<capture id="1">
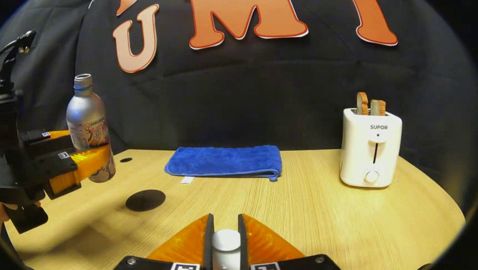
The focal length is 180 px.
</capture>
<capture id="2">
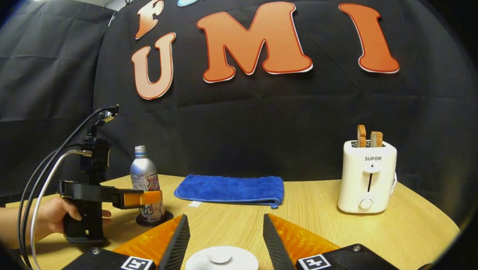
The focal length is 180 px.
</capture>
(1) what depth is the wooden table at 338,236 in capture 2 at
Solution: That's 22.8 cm.
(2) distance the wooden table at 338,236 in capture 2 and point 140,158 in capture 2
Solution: Around 44.4 cm.
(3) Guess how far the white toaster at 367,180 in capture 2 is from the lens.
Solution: Depth: 29.8 cm.
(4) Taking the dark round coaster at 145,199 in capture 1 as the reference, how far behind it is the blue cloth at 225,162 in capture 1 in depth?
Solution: 14.9 cm.
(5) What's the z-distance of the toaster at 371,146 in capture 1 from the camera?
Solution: Around 28.8 cm.
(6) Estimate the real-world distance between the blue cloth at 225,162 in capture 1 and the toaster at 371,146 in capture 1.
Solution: Estimated: 37.0 cm.
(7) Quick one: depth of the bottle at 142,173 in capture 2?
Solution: About 32.8 cm from the camera.
